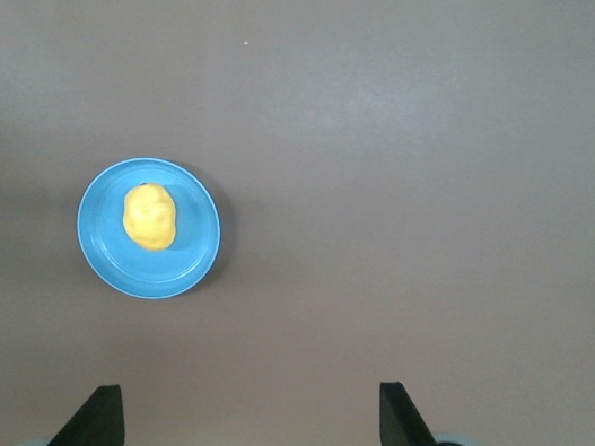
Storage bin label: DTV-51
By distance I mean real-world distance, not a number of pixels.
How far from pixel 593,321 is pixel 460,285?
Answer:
approx. 205 millimeters
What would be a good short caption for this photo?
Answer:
A lone plate waits on a bare surface within a gripper's view.
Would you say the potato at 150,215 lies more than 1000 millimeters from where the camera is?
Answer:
no
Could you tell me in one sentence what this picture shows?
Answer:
A lumpy yellow object sits on a round blue plate on a plain greyish-brown surface, with the dark tips of a gripper at the bottom edge.
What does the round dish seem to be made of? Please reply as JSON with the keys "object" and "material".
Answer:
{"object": "round dish", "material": "probably plastic"}
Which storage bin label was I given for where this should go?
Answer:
DTV-51
